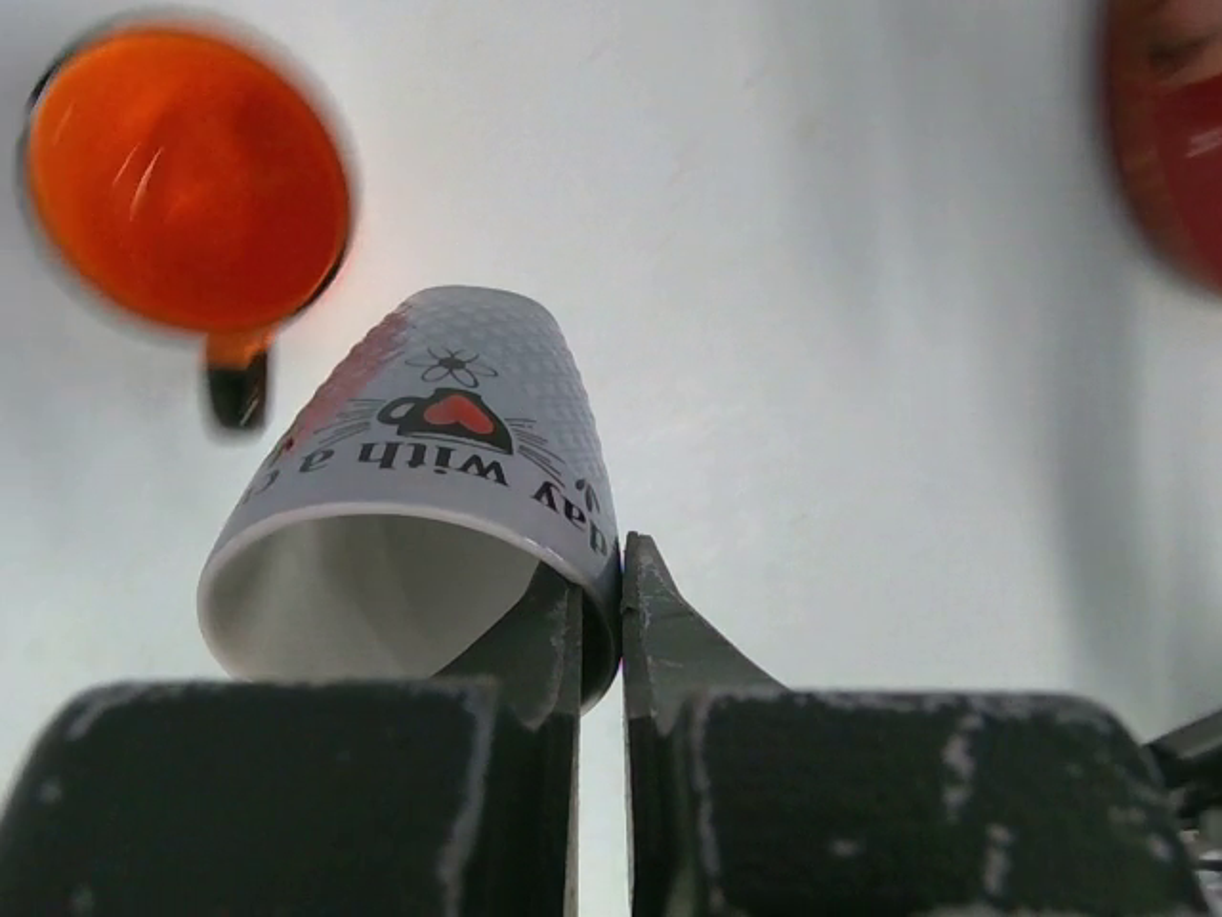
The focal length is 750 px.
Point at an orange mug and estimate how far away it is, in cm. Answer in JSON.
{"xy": [184, 176], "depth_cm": 27.8}
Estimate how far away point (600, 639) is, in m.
0.095
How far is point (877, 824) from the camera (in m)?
0.031
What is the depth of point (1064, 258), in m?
0.419
